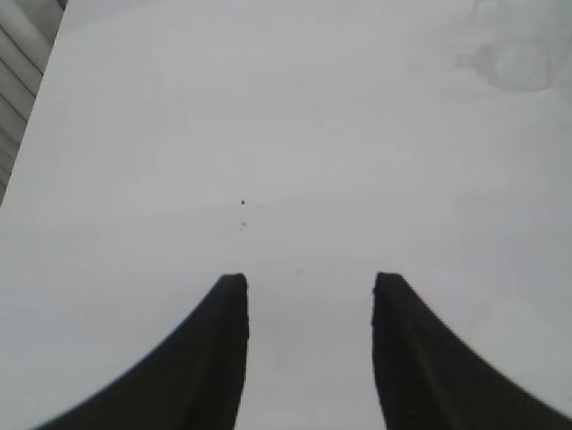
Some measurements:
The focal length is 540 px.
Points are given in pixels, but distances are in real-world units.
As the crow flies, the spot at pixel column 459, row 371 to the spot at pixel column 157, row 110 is 0.444 m.
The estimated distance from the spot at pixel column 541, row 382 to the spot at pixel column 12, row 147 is 0.616 m.
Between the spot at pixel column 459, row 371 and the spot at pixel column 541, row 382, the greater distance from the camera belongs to the spot at pixel column 541, row 382.
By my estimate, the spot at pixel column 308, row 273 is 0.376 m from the camera.
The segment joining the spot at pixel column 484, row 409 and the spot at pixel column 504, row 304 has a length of 0.290 m.
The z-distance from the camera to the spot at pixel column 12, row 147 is 0.666 m.
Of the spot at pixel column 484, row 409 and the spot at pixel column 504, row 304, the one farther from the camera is the spot at pixel column 504, row 304.
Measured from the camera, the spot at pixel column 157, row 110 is 0.487 m away.
